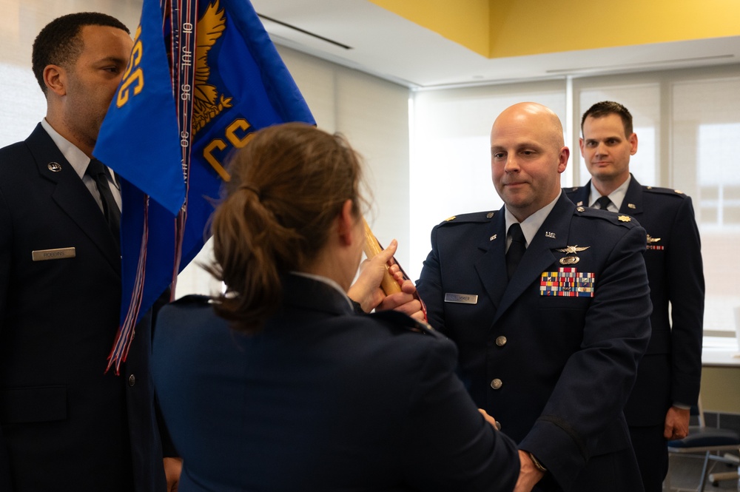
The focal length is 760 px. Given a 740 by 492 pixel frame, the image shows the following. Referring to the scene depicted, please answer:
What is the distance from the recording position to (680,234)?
9.50 ft

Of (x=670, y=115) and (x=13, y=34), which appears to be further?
(x=670, y=115)

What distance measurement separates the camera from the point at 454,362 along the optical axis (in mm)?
1035

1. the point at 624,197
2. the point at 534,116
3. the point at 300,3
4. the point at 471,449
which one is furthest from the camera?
the point at 300,3

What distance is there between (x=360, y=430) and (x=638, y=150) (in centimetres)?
566

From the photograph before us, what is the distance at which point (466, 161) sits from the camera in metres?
6.82

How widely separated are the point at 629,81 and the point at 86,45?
5.33 m

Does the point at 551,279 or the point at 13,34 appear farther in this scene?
the point at 13,34

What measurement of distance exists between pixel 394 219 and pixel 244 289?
5503mm

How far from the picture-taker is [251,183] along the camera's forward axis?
40.4 inches

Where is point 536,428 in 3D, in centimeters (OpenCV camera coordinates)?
(35, 39, 161)

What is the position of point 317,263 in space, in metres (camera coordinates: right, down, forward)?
(-0.07, 0.02, 1.08)

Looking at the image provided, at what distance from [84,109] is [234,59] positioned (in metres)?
0.37

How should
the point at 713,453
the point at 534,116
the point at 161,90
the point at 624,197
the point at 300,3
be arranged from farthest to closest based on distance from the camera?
1. the point at 713,453
2. the point at 300,3
3. the point at 624,197
4. the point at 534,116
5. the point at 161,90

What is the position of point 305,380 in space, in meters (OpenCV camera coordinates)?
(-0.09, 0.18, 1.00)

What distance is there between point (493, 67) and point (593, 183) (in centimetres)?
310

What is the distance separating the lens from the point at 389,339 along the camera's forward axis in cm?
102

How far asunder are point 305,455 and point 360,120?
519 centimetres

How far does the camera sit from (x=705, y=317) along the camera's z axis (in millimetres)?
5898

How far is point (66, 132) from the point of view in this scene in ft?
5.74

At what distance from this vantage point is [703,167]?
5.96m

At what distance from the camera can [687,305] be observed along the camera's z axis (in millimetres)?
2838

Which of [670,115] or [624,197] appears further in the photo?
[670,115]
